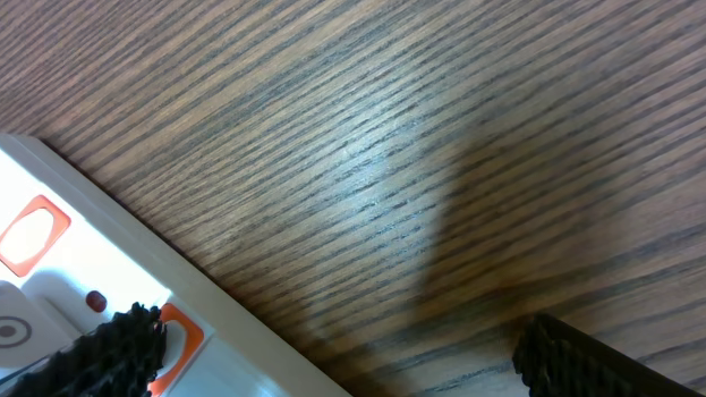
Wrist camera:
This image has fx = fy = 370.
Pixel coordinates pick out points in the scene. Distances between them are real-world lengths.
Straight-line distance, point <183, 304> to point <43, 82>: 4.1 inches.
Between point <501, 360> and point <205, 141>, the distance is 4.5 inches.
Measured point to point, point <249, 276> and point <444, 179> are 2.7 inches apart.
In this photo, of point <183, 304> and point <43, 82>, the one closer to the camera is point <183, 304>.
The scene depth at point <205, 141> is 4.8 inches.
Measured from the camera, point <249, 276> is 4.8 inches away.
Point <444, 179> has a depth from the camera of 4.2 inches.
